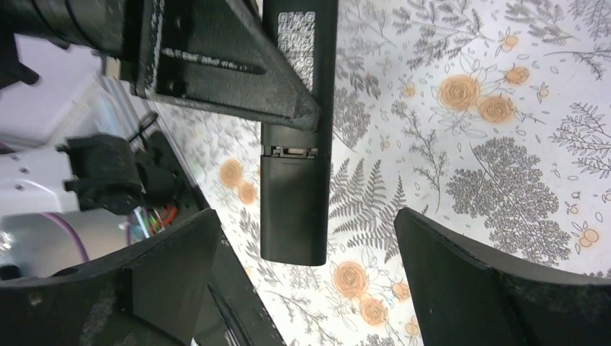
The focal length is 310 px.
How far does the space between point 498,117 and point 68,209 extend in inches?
18.43

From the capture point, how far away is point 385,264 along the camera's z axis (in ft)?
1.11

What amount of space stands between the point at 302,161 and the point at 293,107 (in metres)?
0.03

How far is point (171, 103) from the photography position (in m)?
0.15

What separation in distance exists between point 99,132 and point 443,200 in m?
0.59

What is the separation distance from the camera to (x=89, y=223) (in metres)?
0.54

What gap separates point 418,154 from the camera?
0.34m

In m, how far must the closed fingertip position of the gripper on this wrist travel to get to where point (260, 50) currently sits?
0.08

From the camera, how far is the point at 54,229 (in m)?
0.58

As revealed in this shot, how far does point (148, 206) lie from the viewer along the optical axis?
0.43 metres

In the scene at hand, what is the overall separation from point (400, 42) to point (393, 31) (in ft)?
0.06

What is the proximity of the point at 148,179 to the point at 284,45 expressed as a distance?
333mm

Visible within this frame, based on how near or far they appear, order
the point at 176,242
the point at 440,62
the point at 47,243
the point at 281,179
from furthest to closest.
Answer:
the point at 47,243, the point at 440,62, the point at 281,179, the point at 176,242

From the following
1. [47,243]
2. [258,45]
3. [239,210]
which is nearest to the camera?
[258,45]

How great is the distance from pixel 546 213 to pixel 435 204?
0.10 meters

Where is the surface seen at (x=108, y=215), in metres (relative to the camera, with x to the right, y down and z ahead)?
(-0.340, 0.066, 0.526)

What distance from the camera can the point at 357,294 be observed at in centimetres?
34.7

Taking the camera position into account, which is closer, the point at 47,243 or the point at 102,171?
the point at 102,171

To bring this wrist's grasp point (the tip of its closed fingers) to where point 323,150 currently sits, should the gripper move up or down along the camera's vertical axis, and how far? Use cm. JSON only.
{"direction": "up", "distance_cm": 3.2}

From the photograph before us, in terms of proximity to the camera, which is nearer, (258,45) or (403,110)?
(258,45)

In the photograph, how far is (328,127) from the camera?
6.47 inches

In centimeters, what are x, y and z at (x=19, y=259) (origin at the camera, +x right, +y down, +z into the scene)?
(-57.8, 16.5, 61.6)

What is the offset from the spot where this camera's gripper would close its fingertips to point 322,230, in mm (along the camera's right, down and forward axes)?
(9, 12, 26)

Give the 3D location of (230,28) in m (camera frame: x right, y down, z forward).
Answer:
(-0.038, -0.072, 0.150)

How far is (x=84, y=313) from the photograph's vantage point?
0.06 meters

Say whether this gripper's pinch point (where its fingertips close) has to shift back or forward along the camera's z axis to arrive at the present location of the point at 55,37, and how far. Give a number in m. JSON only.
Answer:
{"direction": "forward", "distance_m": 0.026}

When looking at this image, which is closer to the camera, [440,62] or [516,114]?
[516,114]
